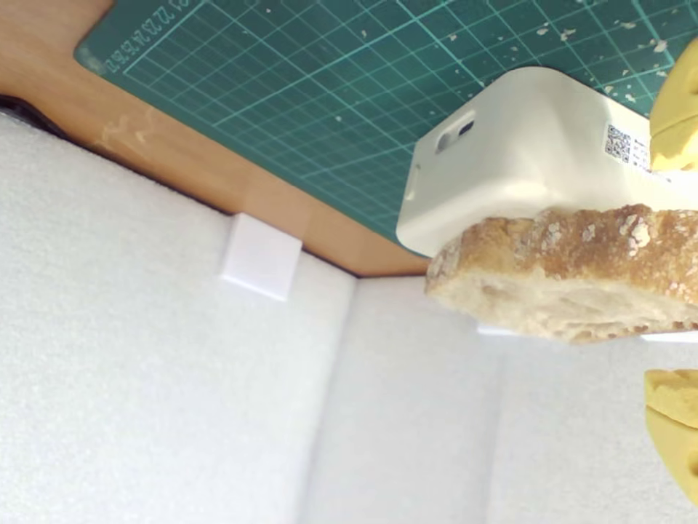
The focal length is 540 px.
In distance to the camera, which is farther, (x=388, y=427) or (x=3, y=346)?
(x=388, y=427)

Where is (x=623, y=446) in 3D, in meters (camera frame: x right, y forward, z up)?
(0.181, 0.353, -0.122)

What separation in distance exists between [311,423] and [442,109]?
1.286ft

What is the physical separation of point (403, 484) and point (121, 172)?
35.8cm

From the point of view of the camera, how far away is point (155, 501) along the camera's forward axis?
46.4 cm

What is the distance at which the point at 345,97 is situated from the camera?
0.285m

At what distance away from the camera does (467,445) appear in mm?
440

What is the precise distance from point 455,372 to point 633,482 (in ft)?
0.529

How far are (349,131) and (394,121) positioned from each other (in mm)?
32

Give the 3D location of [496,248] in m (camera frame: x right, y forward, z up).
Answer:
(0.064, 0.232, 0.006)

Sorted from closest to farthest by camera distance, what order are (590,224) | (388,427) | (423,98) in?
(590,224) → (423,98) → (388,427)

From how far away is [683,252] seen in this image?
17.7 centimetres

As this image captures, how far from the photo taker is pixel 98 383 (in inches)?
17.15

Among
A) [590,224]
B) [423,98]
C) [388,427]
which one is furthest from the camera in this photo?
[388,427]

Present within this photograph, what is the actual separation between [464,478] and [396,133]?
28.6 centimetres

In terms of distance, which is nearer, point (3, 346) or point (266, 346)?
point (3, 346)

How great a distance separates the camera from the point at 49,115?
40.8 centimetres

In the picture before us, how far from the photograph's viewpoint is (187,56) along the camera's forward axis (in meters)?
0.287

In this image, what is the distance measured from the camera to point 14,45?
325 millimetres

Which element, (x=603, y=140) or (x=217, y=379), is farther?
(x=217, y=379)

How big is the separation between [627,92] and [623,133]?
17 mm

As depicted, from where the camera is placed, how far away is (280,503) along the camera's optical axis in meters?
0.542

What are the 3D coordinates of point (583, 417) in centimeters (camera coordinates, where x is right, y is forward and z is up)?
(16.5, 37.8, -10.9)
